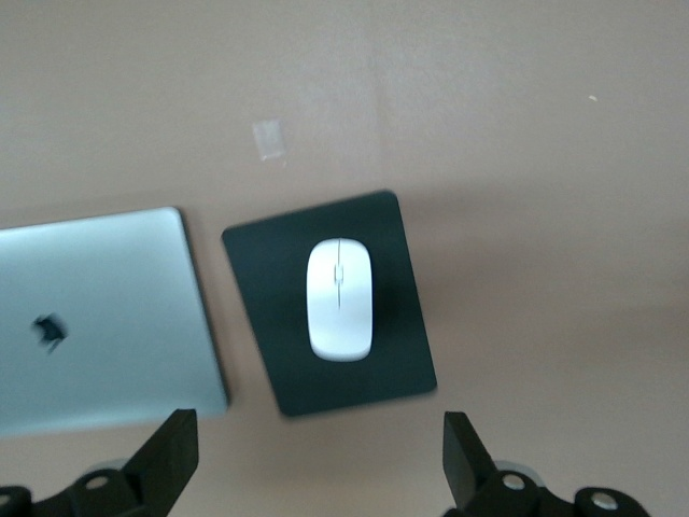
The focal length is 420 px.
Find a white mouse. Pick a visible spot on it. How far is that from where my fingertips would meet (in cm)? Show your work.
Where the fingertips would meet: at (321, 420), depth ≈ 16.4 cm
White mouse: at (338, 269), depth ≈ 37.3 cm
Forward = object depth − fingertip depth = 37.3 − 16.4 = 20.9 cm
Right of the fingertips ≈ 0.2 cm
Down from the fingertips ≈ -5.6 cm
Straight-line distance = √(forward² + right² + down²) = √(20.9² + 0.2² + (-5.6)²) = 21.6 cm
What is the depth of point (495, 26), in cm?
32.0
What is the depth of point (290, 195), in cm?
36.5
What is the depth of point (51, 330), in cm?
40.0
